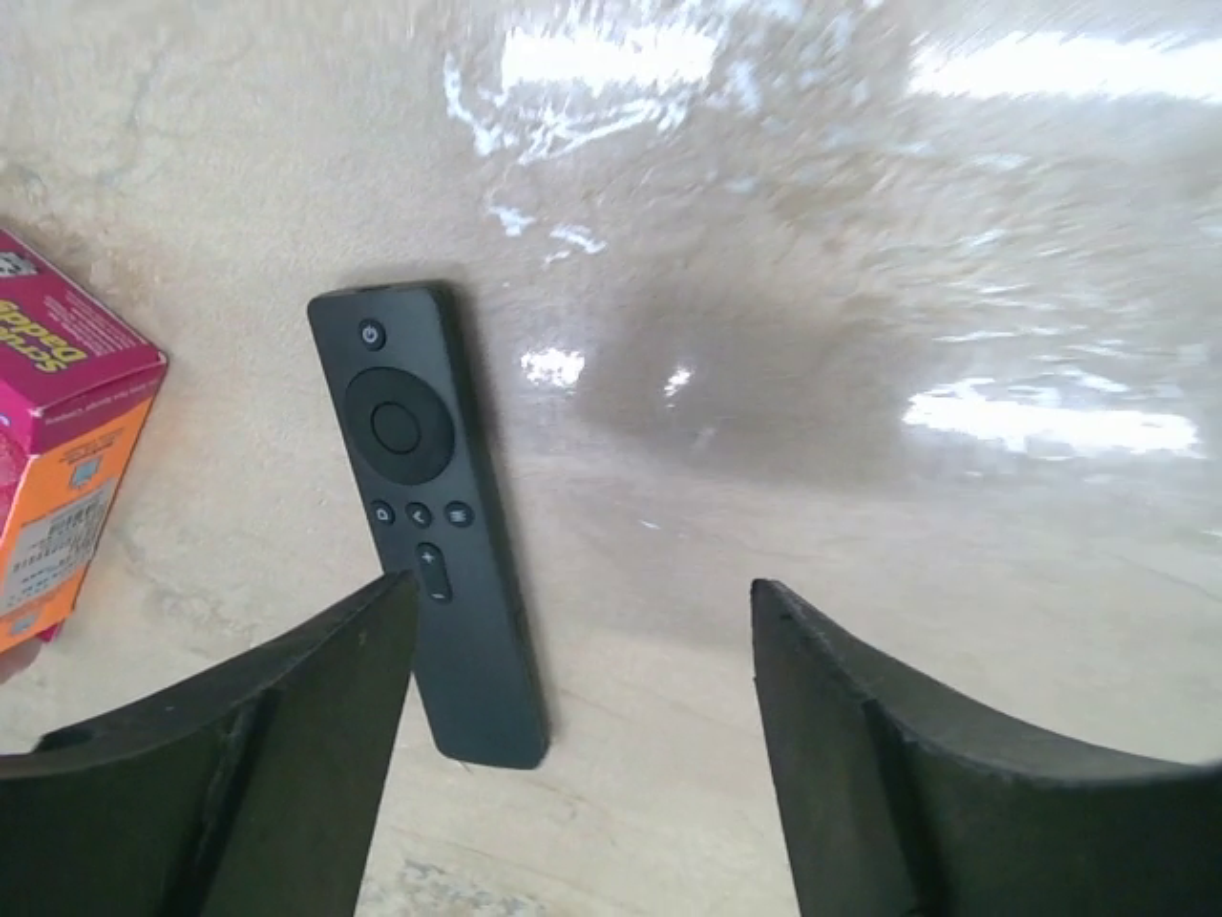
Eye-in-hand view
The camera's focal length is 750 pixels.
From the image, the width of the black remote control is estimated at 3.8 centimetres.
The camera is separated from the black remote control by 18.1 centimetres.
